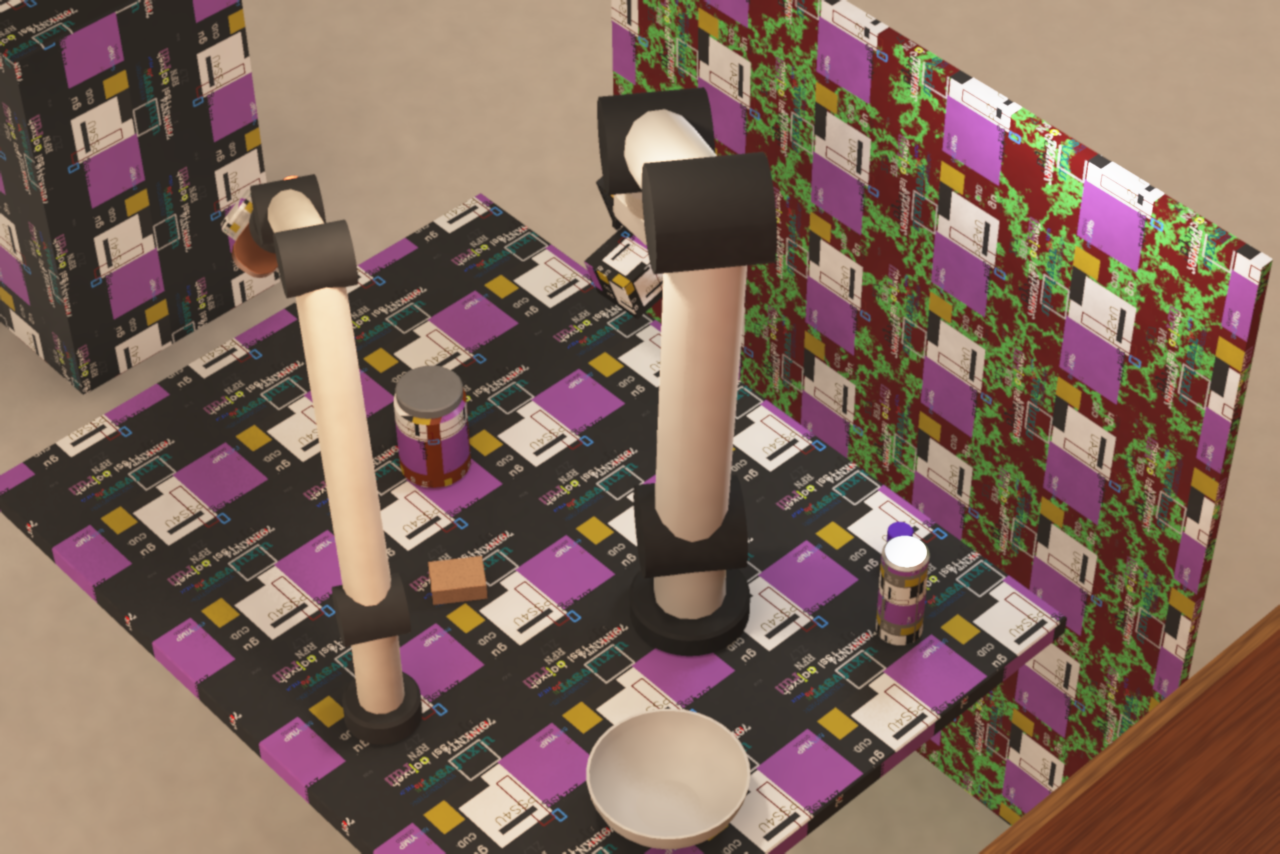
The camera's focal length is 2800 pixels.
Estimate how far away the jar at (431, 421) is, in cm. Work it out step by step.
Physical size ≈ 14.8 cm
Edges: (427, 366), (436, 487)
Apparent size = sqrt((436 - 427)^2 + (487 - 366)^2) = 121 px
Distance = focal length * physical size / apparent size = 2800 * 14.8 / 121 = 342.5 cm
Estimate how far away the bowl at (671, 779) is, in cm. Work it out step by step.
Physical size ≈ 17.4 cm
Edges: (587, 779), (749, 779)
Apparent size = 749 - 587 = 162 px
Distance = focal length * physical size / apparent size = 2800 * 17.4 / 162 = 300.7 cm
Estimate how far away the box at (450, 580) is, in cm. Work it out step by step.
Physical size ≈ 6.1 cm
Edges: (431, 583), (484, 577)
Apparent size = sqrt((484 - 431)^2 + (583 - 577)^2) = 53 px
Distance = focal length * physical size / apparent size = 2800 * 6.1 / 53 = 322.3 cm
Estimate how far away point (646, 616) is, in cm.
317.4
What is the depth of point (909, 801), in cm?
407.4
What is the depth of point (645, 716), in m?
3.042
